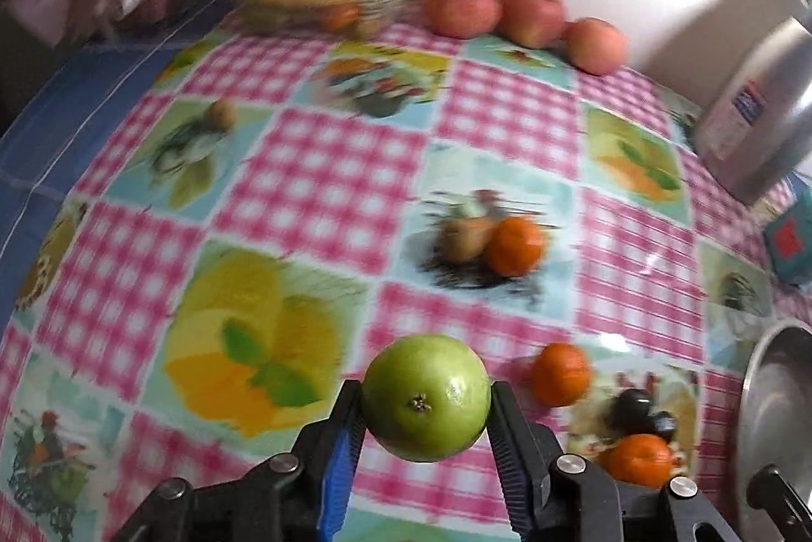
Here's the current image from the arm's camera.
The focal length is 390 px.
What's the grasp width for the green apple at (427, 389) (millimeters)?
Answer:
approx. 34 millimeters
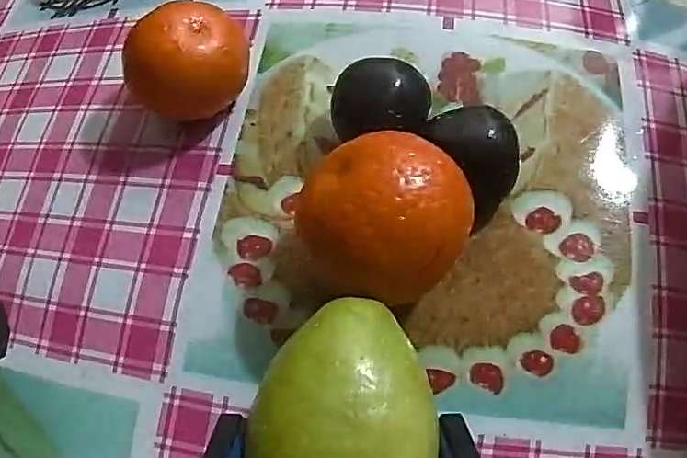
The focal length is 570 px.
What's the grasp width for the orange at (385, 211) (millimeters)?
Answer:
approx. 37 millimeters
